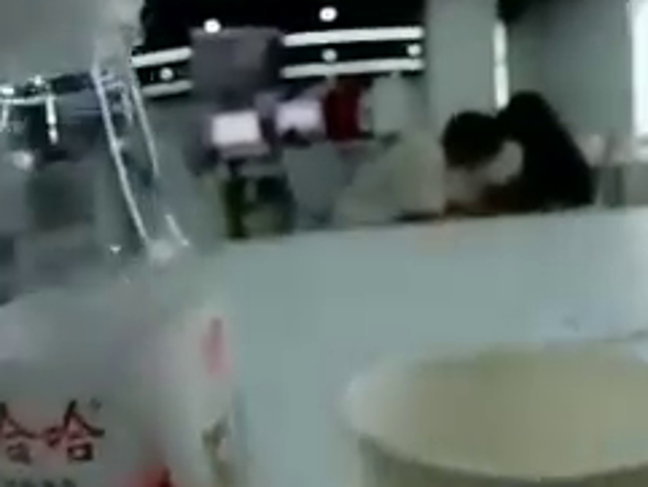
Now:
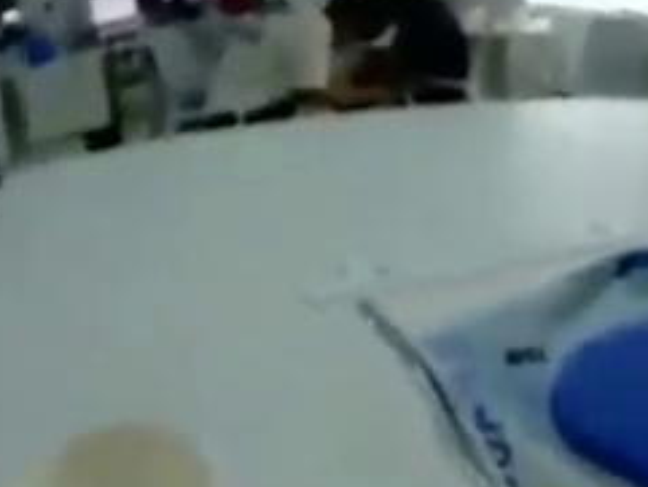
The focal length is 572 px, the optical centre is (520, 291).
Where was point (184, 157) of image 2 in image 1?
[348, 247]
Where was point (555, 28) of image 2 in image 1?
out of view
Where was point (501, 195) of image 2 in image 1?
out of view
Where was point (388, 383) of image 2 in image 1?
out of view
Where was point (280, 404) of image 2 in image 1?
hidden
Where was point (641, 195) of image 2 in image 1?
out of view
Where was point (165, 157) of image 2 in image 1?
[327, 247]
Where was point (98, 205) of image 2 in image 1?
[264, 279]
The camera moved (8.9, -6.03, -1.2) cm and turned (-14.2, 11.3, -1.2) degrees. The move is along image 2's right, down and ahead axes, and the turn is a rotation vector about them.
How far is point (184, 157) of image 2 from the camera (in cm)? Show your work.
In image 1: (348, 247)
Lens distortion: too large to triangulate
Depth ≈ 67.8 cm
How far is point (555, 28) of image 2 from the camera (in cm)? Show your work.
In image 1: out of view, so can't triangulate
Depth ≈ 304.1 cm
